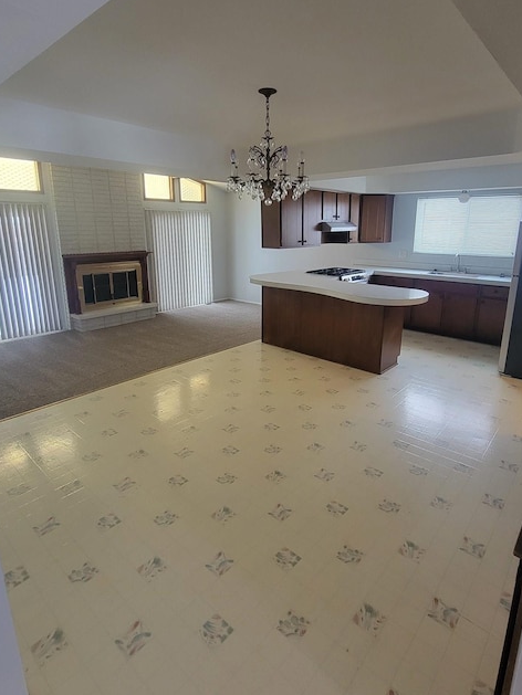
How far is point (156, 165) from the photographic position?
4.22m

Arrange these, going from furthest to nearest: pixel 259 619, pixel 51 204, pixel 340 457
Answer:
pixel 51 204, pixel 340 457, pixel 259 619

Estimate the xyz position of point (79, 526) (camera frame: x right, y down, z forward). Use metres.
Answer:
(-0.97, 0.95, 2.18)

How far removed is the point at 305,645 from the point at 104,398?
2835 mm

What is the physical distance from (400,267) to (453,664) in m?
5.59

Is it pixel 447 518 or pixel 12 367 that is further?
pixel 12 367

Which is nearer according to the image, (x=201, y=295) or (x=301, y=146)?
(x=301, y=146)

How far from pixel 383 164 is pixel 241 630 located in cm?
402

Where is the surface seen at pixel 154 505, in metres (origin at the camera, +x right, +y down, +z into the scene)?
(-0.61, 0.90, 2.32)

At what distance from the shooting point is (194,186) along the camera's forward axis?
7.33 meters

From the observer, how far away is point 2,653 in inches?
47.8

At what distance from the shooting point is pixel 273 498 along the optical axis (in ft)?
7.66

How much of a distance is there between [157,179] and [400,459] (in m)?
6.27

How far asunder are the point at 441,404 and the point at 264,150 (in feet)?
9.50

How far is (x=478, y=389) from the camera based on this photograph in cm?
379

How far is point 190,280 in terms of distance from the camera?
24.9ft

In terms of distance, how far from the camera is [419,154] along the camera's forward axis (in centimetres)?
355

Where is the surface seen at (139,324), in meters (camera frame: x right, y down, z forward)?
(-2.00, -0.42, 6.43)

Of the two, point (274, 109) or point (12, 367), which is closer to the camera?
point (274, 109)

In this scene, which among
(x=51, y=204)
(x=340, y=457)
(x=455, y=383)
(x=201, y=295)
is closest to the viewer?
(x=340, y=457)

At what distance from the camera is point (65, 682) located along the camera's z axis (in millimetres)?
1474

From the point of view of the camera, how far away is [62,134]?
11.6 ft

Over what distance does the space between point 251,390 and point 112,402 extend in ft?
4.26
